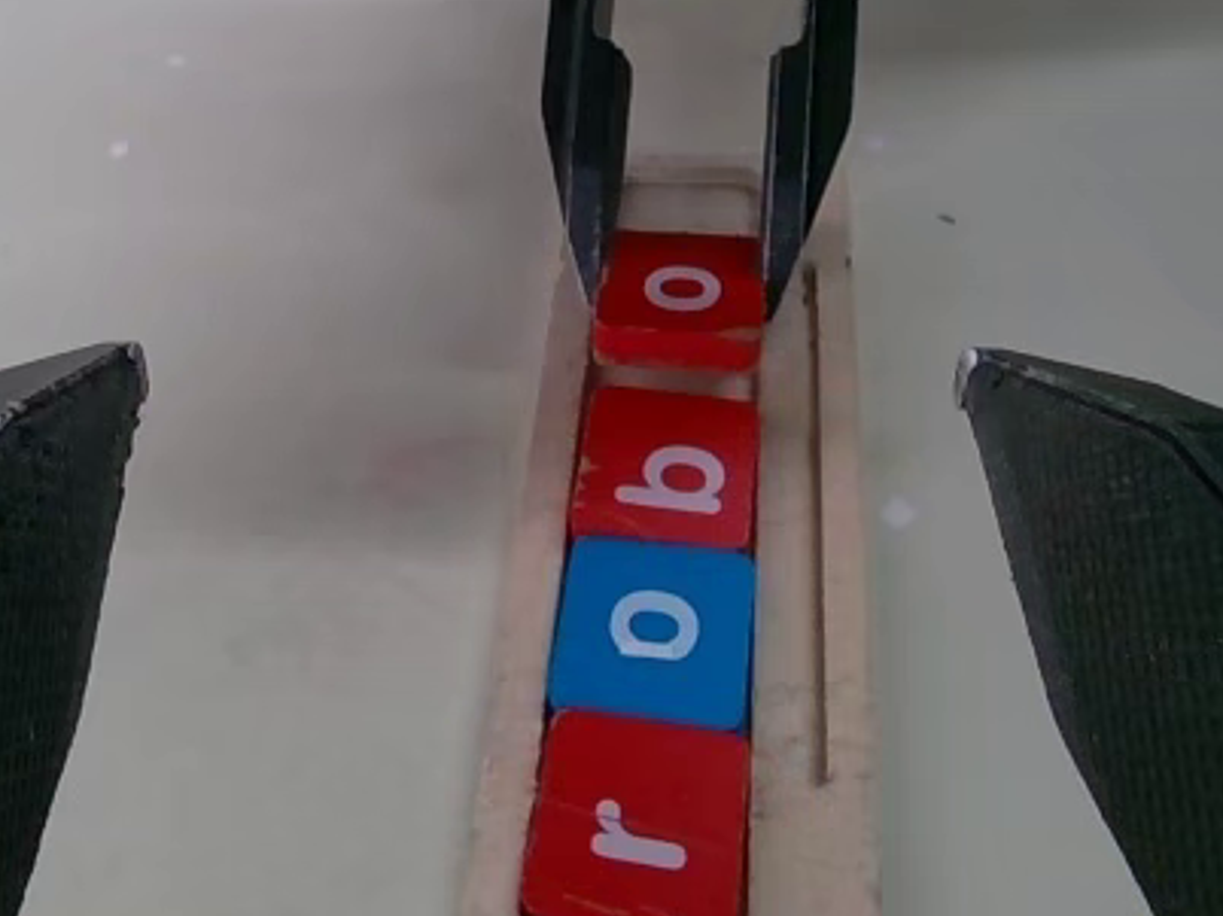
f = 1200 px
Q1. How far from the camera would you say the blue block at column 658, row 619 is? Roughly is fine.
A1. Roughly 8 inches.

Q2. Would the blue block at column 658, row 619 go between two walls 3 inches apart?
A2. Yep.

